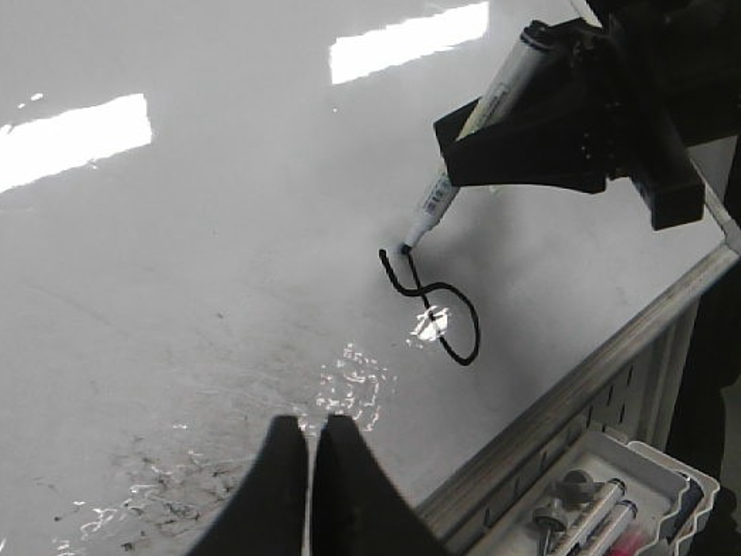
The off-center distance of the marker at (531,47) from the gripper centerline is ten centimetres right.
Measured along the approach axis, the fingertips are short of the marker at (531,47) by twenty-three centimetres.
